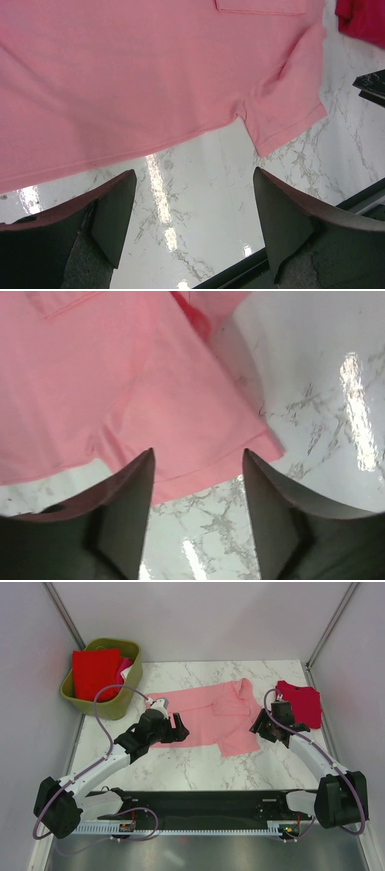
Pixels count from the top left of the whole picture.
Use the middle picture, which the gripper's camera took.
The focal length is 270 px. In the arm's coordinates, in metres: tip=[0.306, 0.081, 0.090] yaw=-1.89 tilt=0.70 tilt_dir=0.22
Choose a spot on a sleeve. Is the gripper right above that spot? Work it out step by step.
Sleeve: pixel (189, 425)
Where the gripper would land: (237, 420)
Error right in the picture ≈ -0.043 m
Error up in the picture ≈ -0.009 m
Picture right, in the arm's axes = (cos(yaw), sin(yaw)) = (cos(-1.89), sin(-1.89)) = (-0.314, -0.949)
Picture up, in the arm's axes = (-sin(yaw), cos(yaw)) = (0.949, -0.314)
Move = error right × picture right + error up × picture up = -0.043 × (-0.314, -0.949) + (-0.009) × (0.949, -0.314) = (0.005, 0.044) m
Target = tip + move = (0.306, 0.081) + (0.005, 0.044) = (0.311, 0.125) m
Distance to move = √(0.005² + 0.044²) = 0.044 m
Lined up (within 0.02 m)? 0.044 ≥ 0.02, so no
